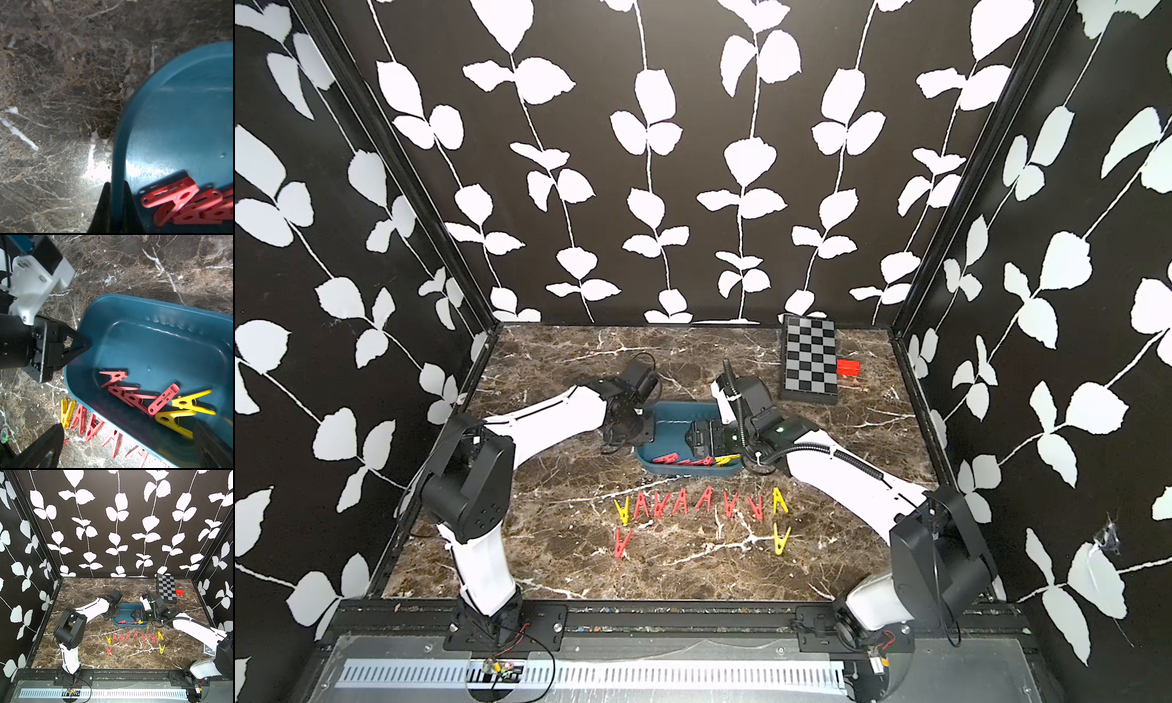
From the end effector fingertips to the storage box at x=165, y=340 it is one hundred sixty-five millimetres.
